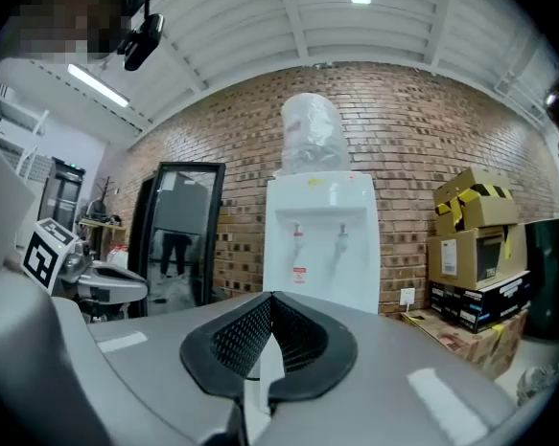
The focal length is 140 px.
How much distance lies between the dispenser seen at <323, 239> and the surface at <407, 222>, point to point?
634 mm

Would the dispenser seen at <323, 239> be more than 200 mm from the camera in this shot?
Yep

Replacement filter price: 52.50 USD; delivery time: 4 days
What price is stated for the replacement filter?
The stated price of the replacement filter is 52.50 USD.

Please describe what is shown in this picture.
The picture shows a white water dispenser with a plastic-covered bottle on top, standing before a brick wall, with stacked cardboard boxes to the right and a dark-framed mirror or glass panel to the left.

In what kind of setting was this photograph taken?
An indoor room with a brick wall

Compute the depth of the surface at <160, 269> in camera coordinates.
552 mm

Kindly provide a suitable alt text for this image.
A wide-angle view of a white water dispenser beside stacked cardboard boxes in a brick-walled room.

